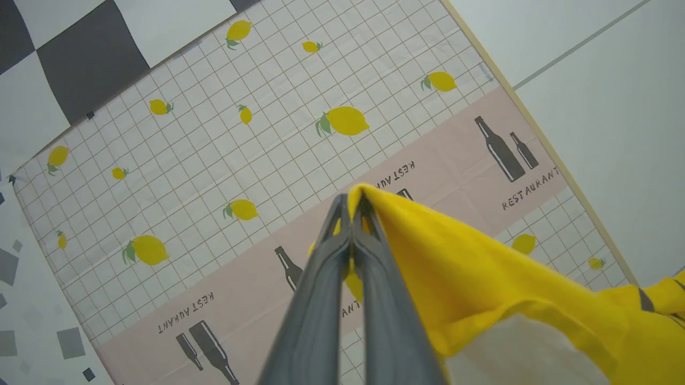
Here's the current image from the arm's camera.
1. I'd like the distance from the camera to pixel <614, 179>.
730 millimetres
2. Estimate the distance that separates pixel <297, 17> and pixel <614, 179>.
1014 millimetres
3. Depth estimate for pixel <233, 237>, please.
635 millimetres
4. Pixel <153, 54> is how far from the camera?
669 millimetres
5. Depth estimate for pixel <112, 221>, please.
643 millimetres
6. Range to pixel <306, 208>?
638 millimetres
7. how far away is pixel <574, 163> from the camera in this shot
728 millimetres
